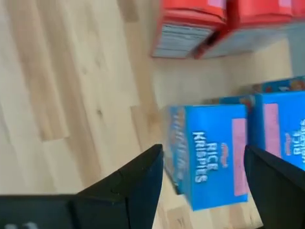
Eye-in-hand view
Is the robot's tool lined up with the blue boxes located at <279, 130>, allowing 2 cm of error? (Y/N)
N

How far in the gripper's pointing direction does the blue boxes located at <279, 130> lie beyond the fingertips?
Only counting the approach direction, the blue boxes located at <279, 130> is forward of the fingertip plane by 0.039 m.

